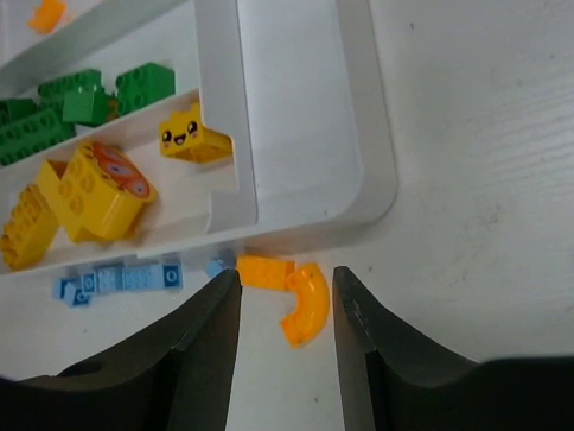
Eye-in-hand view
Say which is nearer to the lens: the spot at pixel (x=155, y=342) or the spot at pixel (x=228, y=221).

Pretty sure it's the spot at pixel (x=155, y=342).

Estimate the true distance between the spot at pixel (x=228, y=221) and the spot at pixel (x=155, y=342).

About 15 centimetres apart.

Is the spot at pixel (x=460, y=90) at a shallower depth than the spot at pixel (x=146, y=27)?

Yes

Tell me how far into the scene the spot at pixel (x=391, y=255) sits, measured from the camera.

Roughly 22 centimetres.

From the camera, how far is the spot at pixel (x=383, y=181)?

Roughly 20 centimetres from the viewpoint.

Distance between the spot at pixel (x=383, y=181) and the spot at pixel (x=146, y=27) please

approx 21 centimetres

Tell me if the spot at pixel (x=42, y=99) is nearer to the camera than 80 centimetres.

Yes

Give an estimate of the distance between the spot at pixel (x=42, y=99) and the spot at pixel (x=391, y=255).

It's about 30 centimetres.

